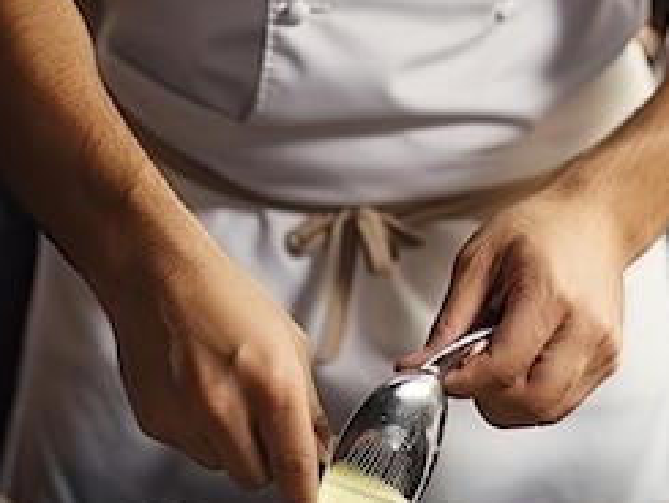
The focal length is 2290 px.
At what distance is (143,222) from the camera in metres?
1.27

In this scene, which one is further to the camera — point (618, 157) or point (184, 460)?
point (184, 460)

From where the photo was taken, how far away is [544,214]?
52.0 inches

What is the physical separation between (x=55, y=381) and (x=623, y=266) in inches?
22.5

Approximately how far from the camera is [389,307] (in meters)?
1.71

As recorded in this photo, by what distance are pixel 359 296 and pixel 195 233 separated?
18.6 inches

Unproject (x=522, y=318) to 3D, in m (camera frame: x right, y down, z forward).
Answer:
(0.10, 0.04, 1.25)

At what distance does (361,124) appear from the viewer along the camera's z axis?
1680 millimetres

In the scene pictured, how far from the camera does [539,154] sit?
173cm

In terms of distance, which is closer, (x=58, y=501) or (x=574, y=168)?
(x=574, y=168)

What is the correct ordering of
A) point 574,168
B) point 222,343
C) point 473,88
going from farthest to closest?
point 473,88, point 574,168, point 222,343

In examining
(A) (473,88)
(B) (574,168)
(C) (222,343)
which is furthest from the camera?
(A) (473,88)

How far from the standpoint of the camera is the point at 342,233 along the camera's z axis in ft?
5.55

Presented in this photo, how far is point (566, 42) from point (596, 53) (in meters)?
0.03

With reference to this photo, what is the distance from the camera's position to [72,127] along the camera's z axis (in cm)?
134

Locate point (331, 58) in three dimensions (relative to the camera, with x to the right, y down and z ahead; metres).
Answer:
(0.00, -0.14, 1.65)

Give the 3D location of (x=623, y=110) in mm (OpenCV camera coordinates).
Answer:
(225, -109, 1778)

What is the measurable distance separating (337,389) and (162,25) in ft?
0.98

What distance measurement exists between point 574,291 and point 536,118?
463 mm

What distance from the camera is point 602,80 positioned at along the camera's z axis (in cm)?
176

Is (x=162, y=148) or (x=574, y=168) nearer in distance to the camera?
(x=574, y=168)

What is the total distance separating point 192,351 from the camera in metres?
1.19

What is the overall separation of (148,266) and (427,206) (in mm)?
506
